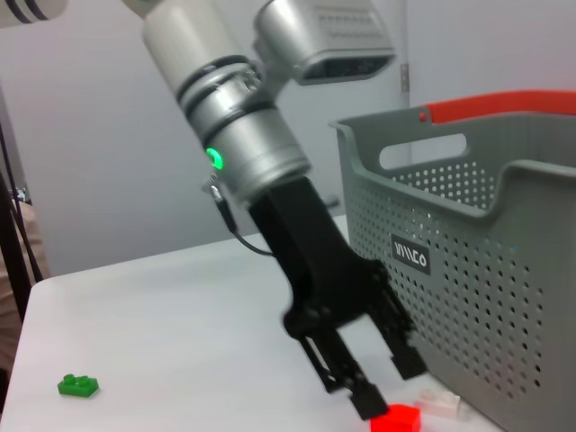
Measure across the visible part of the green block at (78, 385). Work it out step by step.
True size: about 3.6 cm
Edges: (58, 384), (98, 387)
Apparent size = sqrt((98 - 58)^2 + (387 - 384)^2) = 40 px
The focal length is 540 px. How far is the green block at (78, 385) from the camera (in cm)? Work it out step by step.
Depth = focal length * true size / apparent size = 540 * 3.6 / 40 = 48.6 cm
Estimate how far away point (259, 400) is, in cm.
45.2
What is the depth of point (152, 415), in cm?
45.0
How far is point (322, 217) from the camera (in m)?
0.363
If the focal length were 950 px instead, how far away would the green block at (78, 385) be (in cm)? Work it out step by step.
Depth = focal length * true size / apparent size = 950 * 3.6 / 40 = 85.5 cm
